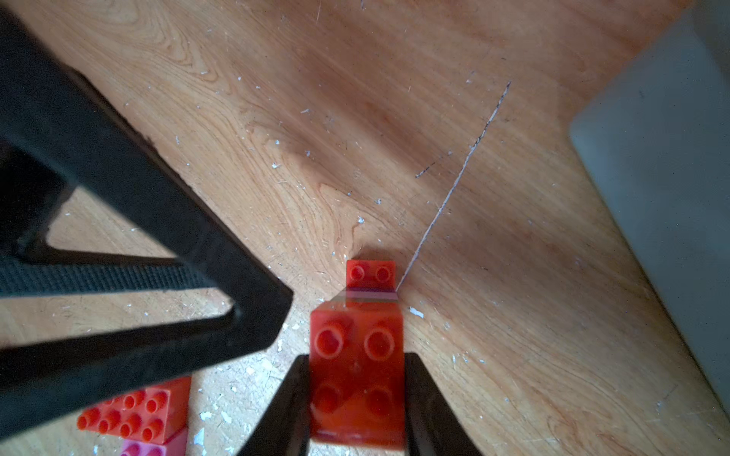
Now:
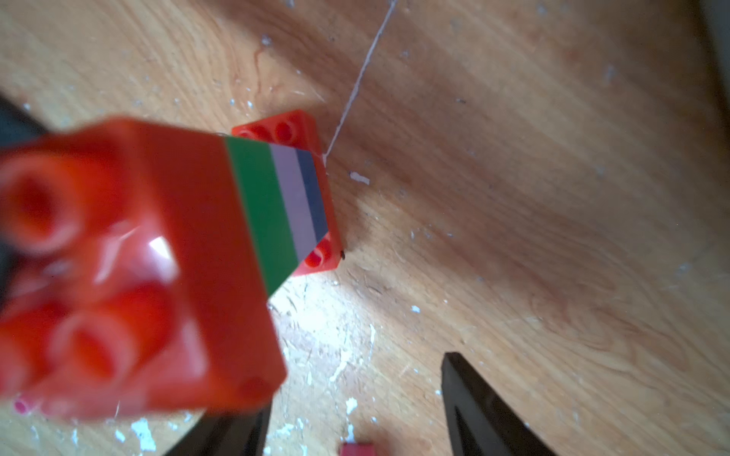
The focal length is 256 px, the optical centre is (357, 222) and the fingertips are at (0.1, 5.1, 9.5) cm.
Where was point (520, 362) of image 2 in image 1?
out of view
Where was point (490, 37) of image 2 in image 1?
[500, 233]
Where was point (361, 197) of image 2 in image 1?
[417, 326]
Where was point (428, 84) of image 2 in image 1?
[463, 256]
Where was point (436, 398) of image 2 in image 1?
out of view
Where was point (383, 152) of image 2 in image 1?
[433, 296]
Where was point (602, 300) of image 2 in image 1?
[604, 427]
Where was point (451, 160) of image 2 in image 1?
[480, 306]
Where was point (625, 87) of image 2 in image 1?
[589, 270]
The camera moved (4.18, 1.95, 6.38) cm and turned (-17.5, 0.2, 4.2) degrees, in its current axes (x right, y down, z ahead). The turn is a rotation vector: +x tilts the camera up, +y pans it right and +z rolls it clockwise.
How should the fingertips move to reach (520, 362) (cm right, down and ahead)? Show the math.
In image 1: out of view, so can't triangulate
Depth ≈ 13.4 cm
Right of the camera ≈ 8.6 cm
Down from the camera ≈ 6.9 cm
Offset = (right, down, depth) - fingertips = (8.6, 6.9, 13.4) - (0.1, 5.1, 9.5) = (8.5, 1.8, 3.9) cm
Between the fingers? no
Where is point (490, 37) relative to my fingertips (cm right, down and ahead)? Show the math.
In image 1: (500, 233)
Lens distortion: small, but non-square pixels can throw off triangulation
Depth ≈ 10.9 cm
Right of the camera ≈ 5.7 cm
Down from the camera ≈ -7.4 cm
Offset = (right, down, depth) - fingertips = (5.7, -7.4, 10.9) - (0.1, 5.1, 9.5) = (5.6, -12.5, 1.4) cm
Between the fingers? no
